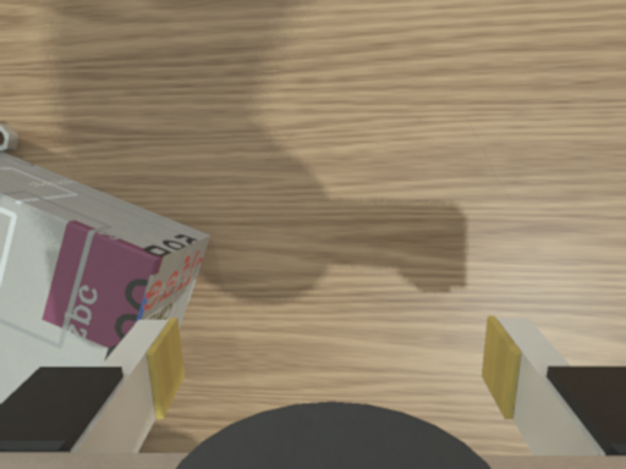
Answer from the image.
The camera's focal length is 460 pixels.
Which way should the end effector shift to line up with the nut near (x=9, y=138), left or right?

left

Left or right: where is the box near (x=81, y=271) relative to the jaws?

left

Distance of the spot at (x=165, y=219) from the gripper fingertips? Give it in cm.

about 8.5 centimetres

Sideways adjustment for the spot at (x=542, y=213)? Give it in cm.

7.2 centimetres to the right

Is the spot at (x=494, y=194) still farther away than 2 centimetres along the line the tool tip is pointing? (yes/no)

yes

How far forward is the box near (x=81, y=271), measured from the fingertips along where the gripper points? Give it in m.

about 0.013 metres

